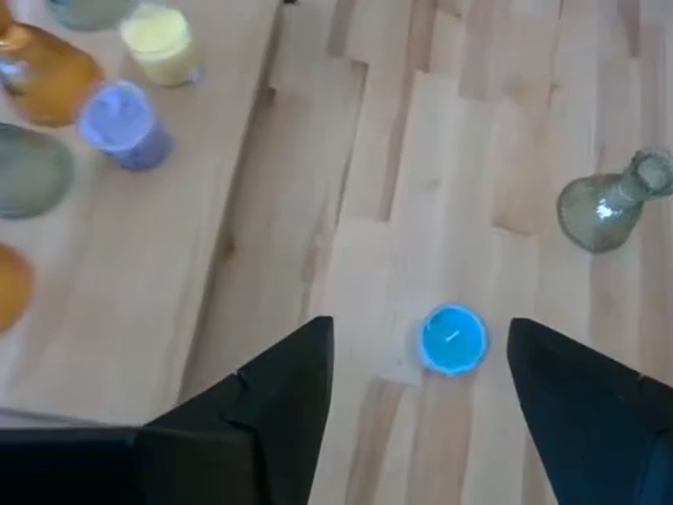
The picture puts point (x=274, y=117) at a depth of 42.5 cm.
The camera sees point (x=376, y=484) at a depth of 33.7 cm.
Point (x=171, y=364) appears at a camera distance of 32.4 cm.
Between point (x=94, y=83) and point (x=274, y=117), the distance is 14.3 cm.
The range from the camera to point (x=94, y=83) is 38.1 cm.
The distance between the lens and point (x=149, y=306) is 33.6 cm.
The estimated depth of point (x=171, y=220) from the camera is 35.2 cm.
